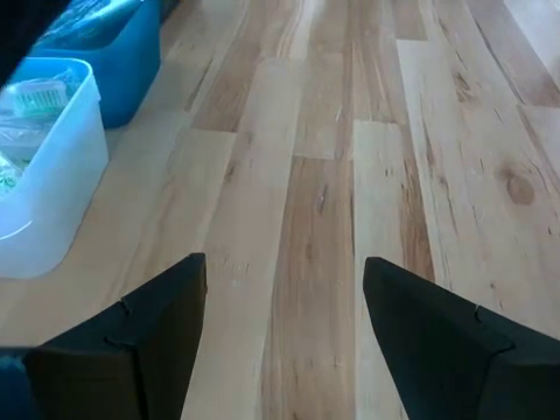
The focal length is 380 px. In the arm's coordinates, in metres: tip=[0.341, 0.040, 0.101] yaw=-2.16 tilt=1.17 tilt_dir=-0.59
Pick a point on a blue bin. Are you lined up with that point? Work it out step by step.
Blue bin: pixel (128, 64)
Spot straight below the gripper: (276, 398)
Offset right in the image ≈ -0.100 m
Offset up in the image ≈ 0.203 m
Image right, in the arm's axes = (cos(yaw), sin(yaw)) = (cos(-2.16), sin(-2.16)) = (-0.556, -0.831)
Image up, in the arm's axes = (-sin(yaw), cos(yaw)) = (0.831, -0.556)
Move = offset right × image right + offset up × image up = -0.100 × (-0.556, -0.831) + 0.203 × (0.831, -0.556) = (0.224, -0.030) m
Goal = tip + move = (0.341, 0.040) + (0.224, -0.030) = (0.565, 0.010) m
Distance to move = √(0.224² + (-0.030)²) = 0.226 m
Lined up (within 0.02 m)? 0.226 ≥ 0.02, so no
